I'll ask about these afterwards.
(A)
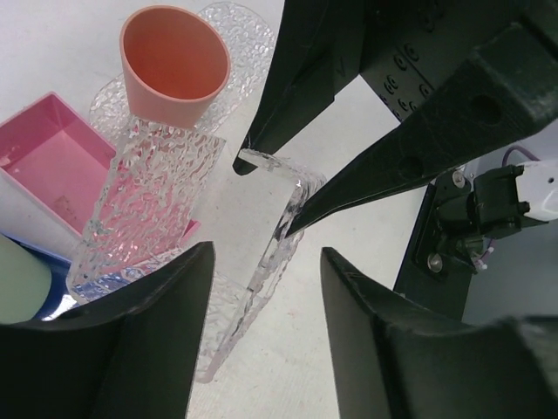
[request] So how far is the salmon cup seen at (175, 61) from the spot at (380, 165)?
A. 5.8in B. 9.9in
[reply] B
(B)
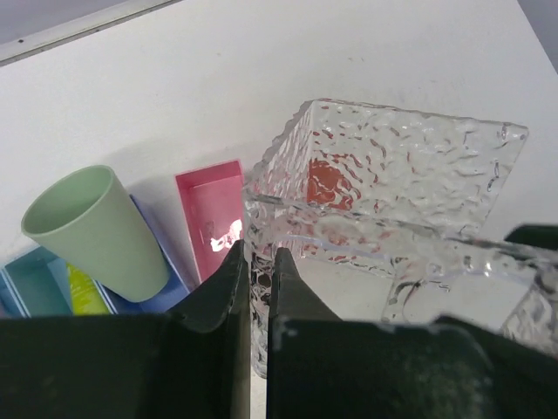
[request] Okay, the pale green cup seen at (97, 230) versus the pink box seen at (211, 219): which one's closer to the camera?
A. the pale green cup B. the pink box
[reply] A
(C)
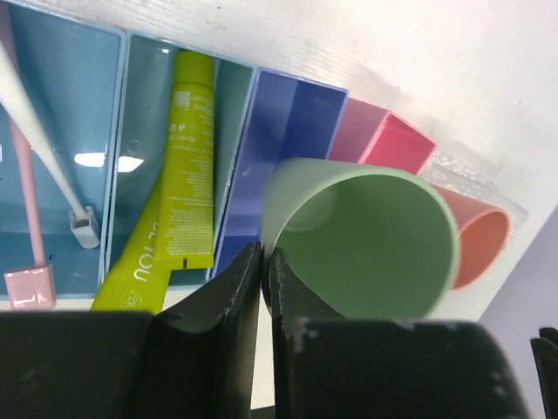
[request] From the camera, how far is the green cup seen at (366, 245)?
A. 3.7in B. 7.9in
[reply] B
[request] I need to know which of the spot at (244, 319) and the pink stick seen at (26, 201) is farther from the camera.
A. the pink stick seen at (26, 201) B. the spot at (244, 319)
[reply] A
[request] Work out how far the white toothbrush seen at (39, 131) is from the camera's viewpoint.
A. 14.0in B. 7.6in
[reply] B
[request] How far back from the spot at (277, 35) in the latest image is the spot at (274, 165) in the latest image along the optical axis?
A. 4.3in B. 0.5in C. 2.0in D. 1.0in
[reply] C
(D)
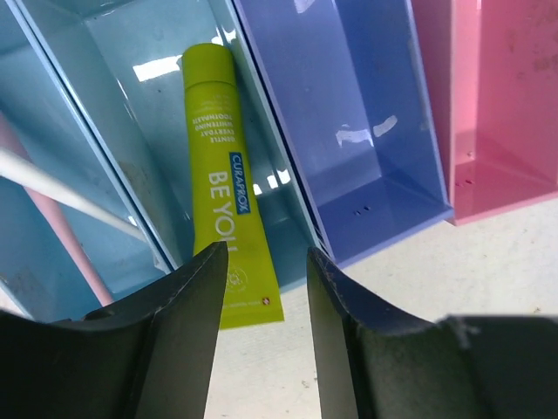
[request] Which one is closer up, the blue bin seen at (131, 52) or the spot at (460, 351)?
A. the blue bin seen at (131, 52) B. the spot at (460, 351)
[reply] B
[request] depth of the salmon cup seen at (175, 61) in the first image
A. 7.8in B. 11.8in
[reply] B
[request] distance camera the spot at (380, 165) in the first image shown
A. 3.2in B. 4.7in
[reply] B
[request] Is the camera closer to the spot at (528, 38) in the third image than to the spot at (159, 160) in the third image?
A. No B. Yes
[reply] A
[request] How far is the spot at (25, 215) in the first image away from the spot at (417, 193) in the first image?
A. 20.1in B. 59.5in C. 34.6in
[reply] A
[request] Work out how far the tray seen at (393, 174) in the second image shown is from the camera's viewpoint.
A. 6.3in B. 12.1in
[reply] A
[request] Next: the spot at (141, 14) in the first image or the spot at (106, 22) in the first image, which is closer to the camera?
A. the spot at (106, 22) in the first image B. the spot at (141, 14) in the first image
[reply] B
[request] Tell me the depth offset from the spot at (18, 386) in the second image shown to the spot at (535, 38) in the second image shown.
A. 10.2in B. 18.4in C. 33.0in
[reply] B
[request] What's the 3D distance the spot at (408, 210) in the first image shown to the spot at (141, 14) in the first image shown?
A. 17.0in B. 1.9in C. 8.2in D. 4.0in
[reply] A
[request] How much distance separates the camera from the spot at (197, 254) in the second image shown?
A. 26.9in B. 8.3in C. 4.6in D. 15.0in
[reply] D
